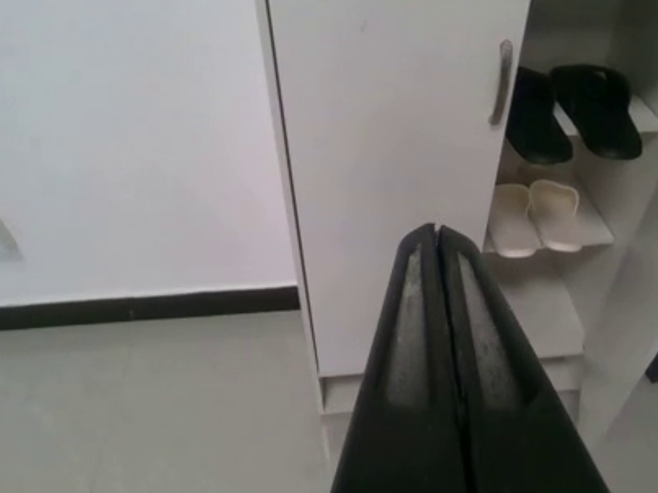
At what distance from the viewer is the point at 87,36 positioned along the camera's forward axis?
32.01 inches

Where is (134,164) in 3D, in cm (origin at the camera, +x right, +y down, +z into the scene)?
(-32.4, -13.9, 95.7)

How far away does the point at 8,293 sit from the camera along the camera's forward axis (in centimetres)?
116.1

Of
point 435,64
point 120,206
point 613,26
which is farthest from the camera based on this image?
point 120,206

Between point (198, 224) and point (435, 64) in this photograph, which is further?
point (198, 224)

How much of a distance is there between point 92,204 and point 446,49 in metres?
0.735

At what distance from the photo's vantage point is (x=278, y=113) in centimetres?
55.0

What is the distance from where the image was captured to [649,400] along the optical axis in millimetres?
1007

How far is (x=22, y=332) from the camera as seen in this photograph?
4.026ft

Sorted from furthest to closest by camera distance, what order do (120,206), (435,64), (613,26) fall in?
(120,206) → (613,26) → (435,64)

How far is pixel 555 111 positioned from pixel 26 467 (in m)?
1.077

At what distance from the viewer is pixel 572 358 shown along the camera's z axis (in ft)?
3.264

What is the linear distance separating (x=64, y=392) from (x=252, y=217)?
0.514 meters

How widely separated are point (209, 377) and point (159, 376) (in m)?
0.103

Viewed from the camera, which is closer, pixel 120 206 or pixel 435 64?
pixel 435 64

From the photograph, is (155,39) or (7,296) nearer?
(155,39)

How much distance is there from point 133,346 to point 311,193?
2.357 ft

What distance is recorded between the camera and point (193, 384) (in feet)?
3.624

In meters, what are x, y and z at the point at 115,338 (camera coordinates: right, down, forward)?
(-0.450, 0.197, 1.196)

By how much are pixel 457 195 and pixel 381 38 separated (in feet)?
0.737

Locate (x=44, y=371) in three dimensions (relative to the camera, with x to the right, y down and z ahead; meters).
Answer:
(-0.571, 0.255, 1.152)

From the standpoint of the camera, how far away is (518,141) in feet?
2.102

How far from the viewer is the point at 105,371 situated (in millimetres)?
1139
